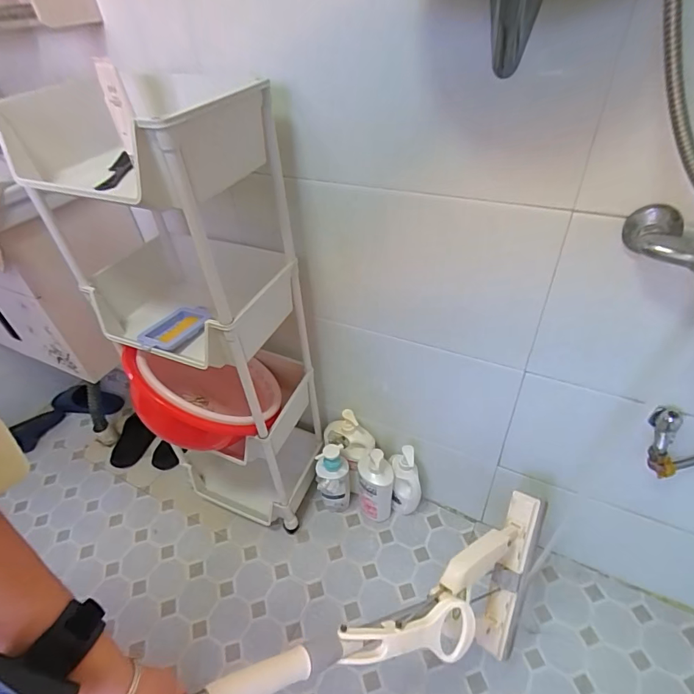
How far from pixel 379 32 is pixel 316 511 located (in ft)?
3.420

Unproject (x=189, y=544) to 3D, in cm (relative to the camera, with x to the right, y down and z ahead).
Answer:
(-40.8, 51.6, 108.0)

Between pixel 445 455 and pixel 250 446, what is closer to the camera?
pixel 250 446

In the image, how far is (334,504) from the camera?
1.094 meters

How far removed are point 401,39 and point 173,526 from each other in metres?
1.161

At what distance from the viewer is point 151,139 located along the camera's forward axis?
18.91 inches

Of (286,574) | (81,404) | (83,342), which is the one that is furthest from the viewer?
(81,404)

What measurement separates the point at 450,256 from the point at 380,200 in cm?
14.6

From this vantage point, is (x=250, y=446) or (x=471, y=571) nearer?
(x=471, y=571)

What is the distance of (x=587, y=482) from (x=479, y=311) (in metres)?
0.426

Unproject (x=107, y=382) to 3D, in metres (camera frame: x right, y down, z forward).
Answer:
(-0.845, 0.130, 1.491)

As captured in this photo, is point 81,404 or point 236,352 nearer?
point 236,352

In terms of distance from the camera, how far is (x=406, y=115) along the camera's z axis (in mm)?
652

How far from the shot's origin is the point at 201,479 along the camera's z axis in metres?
1.159

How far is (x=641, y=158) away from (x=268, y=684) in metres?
0.701

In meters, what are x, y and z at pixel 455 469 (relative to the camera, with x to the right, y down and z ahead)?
(0.267, 0.304, 1.027)

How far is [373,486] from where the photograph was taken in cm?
101.2

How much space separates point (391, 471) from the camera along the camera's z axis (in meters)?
0.998

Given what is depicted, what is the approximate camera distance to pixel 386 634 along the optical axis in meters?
0.521

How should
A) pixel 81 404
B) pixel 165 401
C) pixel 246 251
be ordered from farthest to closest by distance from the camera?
1. pixel 81 404
2. pixel 246 251
3. pixel 165 401

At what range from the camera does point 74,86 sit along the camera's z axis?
0.845 m

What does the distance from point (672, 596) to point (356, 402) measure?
0.828m

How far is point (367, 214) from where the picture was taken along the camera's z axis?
731 mm
